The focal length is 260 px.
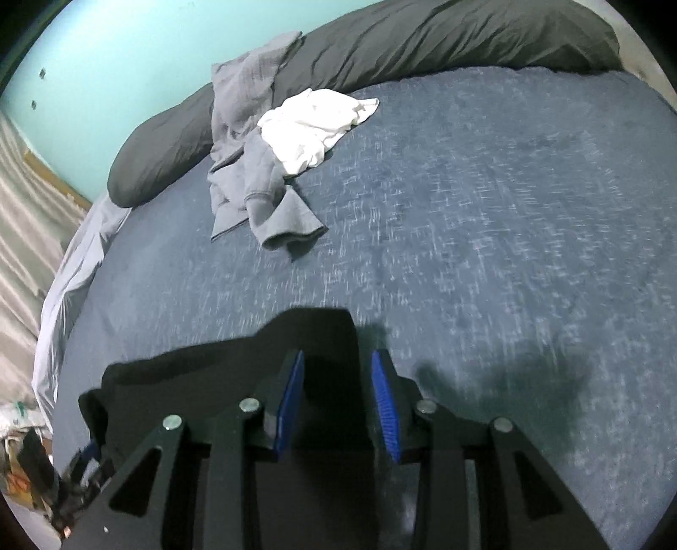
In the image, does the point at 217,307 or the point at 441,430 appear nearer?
the point at 441,430

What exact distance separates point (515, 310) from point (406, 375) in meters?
0.092

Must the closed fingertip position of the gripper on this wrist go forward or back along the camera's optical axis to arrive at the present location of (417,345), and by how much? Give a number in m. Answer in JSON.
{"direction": "forward", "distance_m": 0.046}

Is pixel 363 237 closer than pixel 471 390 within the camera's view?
No

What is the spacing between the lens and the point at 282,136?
0.365 meters

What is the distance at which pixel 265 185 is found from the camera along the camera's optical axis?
279 mm

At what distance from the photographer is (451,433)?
6.3cm

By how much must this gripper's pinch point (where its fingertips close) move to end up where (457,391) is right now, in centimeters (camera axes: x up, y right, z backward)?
(-2.8, 7.7, -1.9)

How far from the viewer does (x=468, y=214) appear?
20.9 centimetres

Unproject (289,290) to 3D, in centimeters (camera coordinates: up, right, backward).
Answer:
(0.1, -4.7, -25.0)

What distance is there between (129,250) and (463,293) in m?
0.837

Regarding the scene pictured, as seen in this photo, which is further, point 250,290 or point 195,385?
point 250,290

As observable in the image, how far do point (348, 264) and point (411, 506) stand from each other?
0.204 m

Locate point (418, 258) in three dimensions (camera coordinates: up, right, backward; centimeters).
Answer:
(2.7, 6.7, -21.0)

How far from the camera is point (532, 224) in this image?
17.6 cm

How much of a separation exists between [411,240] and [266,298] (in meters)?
0.150

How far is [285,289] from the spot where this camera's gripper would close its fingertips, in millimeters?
139

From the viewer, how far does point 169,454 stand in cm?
5.0

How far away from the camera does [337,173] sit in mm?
322

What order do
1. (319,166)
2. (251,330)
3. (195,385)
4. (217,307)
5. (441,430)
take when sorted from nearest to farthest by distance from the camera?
(441,430)
(195,385)
(251,330)
(217,307)
(319,166)

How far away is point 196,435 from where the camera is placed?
2.49 inches

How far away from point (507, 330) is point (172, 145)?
86.3 cm

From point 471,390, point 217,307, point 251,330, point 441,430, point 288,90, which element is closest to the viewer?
point 441,430

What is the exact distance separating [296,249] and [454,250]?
0.527ft

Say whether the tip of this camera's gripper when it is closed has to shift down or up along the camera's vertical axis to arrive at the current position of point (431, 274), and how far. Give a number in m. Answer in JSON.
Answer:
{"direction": "up", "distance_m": 0.049}

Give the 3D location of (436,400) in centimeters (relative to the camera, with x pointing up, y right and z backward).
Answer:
(-7.1, 6.4, -15.1)

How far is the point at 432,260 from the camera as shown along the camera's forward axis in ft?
0.668
